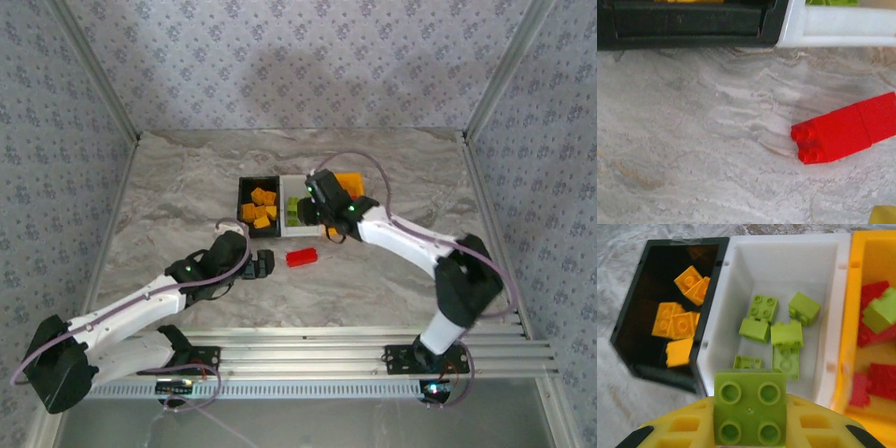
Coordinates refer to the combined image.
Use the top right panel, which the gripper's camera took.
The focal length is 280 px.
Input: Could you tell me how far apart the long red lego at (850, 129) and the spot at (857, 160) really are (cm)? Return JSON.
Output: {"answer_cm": 4.7}
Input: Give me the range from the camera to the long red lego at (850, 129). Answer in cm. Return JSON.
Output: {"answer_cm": 20.2}
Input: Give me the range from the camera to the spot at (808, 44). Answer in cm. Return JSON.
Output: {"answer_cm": 20.8}
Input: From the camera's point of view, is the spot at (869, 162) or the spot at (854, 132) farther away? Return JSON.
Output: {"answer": "spot at (869, 162)"}
